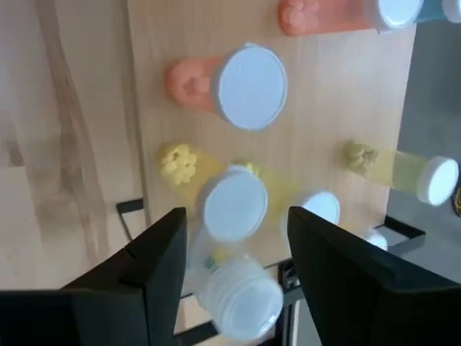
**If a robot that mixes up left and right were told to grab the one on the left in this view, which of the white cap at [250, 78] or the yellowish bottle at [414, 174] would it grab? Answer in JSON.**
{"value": "the yellowish bottle"}

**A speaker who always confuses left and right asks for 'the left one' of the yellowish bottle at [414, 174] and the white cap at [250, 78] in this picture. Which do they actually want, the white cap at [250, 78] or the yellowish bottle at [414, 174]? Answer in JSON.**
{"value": "the yellowish bottle"}

